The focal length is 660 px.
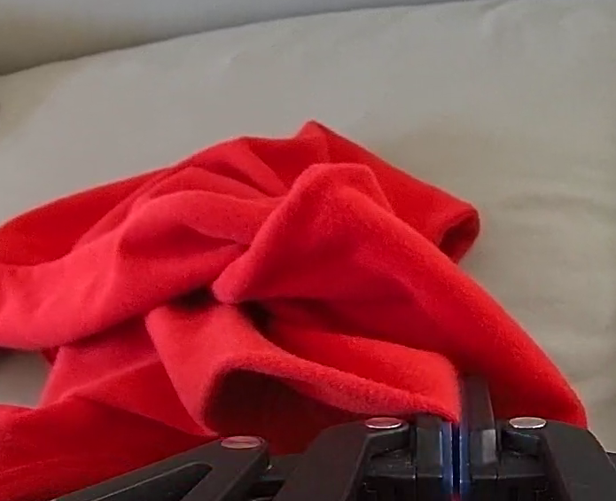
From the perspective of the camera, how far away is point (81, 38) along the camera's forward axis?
613 mm

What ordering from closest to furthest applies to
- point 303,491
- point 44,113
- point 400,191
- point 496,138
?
1. point 303,491
2. point 400,191
3. point 496,138
4. point 44,113

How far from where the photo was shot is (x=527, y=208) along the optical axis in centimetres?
29.7

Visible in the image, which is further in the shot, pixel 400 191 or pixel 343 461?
pixel 400 191

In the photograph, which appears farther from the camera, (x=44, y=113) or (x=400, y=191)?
(x=44, y=113)

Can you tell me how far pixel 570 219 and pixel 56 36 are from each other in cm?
55.4

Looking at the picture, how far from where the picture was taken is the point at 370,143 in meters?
0.361

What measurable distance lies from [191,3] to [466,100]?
0.295 meters

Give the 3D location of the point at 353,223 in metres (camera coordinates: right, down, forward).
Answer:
(0.011, -0.006, 0.156)

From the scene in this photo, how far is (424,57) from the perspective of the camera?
15.78 inches

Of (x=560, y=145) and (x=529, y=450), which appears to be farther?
(x=560, y=145)

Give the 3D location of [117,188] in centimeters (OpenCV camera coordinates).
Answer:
(-11.1, -3.5, 37.2)

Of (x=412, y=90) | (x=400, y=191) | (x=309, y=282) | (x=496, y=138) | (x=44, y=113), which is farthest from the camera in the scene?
(x=44, y=113)

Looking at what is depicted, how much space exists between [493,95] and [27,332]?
27.1 cm

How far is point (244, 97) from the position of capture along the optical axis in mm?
434

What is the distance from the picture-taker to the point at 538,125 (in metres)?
0.332

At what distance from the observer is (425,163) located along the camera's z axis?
338 mm

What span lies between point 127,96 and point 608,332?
39.3cm

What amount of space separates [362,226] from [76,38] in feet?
1.848

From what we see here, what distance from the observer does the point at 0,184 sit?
47.7 cm

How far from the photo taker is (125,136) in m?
0.455

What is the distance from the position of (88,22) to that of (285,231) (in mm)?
533

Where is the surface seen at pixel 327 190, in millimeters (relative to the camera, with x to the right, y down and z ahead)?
(5, -15, 162)
